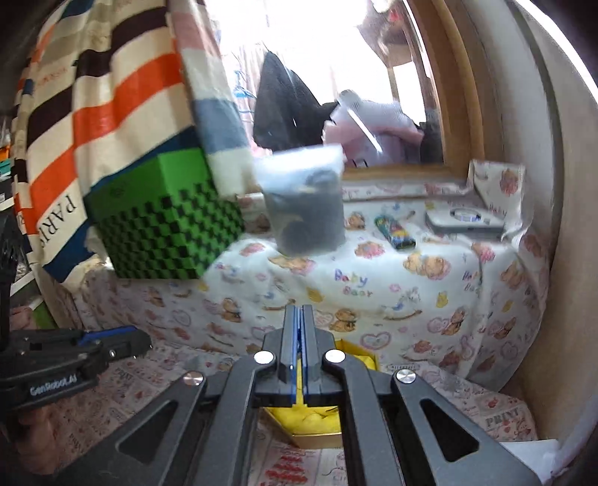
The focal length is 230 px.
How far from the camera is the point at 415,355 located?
0.764ft

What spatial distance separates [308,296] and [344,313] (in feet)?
0.14

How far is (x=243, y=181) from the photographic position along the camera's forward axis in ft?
0.80

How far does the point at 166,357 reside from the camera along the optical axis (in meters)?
0.29

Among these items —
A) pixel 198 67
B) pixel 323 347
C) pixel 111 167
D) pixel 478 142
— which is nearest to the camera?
pixel 323 347

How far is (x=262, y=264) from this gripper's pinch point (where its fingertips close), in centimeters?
10.6

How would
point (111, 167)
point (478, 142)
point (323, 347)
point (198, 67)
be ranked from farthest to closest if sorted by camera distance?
point (111, 167)
point (478, 142)
point (198, 67)
point (323, 347)

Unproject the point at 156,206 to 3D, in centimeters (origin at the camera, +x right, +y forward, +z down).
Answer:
(-13.8, 19.0, -4.5)

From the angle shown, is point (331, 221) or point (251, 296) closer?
point (331, 221)

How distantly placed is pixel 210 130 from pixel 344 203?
186 millimetres

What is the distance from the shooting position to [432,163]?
30.0cm

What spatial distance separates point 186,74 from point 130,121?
17.5 centimetres

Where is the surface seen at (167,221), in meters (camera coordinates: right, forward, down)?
(-0.126, 0.195, -0.030)

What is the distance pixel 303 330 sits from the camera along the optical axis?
0.326 ft

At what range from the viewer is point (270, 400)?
0.07 m

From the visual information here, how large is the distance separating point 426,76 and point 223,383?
99.3 centimetres

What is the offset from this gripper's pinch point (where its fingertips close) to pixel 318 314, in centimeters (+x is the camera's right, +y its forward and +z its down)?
(2.1, 10.6, 2.9)

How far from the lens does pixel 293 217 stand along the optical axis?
0.21 meters

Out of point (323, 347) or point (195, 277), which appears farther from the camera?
point (195, 277)

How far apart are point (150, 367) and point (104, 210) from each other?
0.780 feet

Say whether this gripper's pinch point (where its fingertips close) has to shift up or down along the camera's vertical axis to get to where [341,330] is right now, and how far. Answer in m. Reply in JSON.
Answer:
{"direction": "down", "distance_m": 0.049}

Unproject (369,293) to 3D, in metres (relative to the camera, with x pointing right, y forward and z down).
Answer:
(0.067, 0.202, 0.038)

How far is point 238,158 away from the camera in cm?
23.6

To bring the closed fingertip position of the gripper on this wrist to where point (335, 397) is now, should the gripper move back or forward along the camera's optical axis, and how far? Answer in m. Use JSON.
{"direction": "back", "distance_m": 0.063}

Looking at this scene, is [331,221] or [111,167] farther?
[111,167]

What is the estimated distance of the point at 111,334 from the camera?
114 millimetres

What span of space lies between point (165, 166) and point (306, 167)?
0.13 meters
